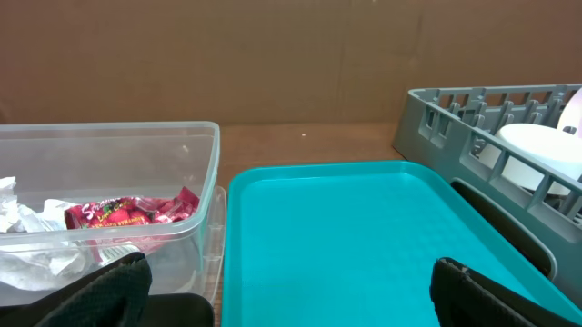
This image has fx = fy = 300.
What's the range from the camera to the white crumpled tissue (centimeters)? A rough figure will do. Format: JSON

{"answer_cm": 21}

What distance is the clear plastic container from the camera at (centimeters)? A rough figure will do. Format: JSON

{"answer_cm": 35}

